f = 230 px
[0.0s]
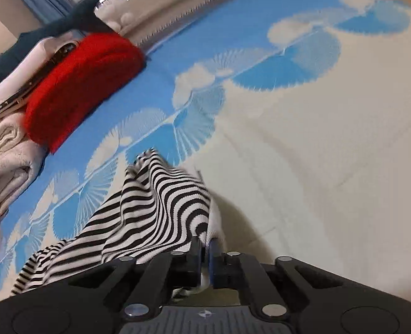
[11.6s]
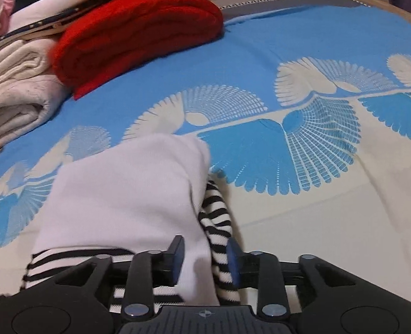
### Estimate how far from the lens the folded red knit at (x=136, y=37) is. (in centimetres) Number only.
61.1

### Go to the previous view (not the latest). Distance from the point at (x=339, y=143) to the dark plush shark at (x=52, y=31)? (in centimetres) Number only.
111.0

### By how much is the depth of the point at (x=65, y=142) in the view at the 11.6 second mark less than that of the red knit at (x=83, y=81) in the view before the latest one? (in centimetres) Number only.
23.2

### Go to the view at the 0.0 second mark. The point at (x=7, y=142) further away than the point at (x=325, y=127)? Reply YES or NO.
YES

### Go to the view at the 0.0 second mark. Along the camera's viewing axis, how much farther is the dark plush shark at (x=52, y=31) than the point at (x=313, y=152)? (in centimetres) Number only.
44.9

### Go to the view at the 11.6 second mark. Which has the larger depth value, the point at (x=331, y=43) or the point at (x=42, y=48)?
point at (x=42, y=48)

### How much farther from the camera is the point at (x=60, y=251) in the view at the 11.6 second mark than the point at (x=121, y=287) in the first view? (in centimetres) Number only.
9.9

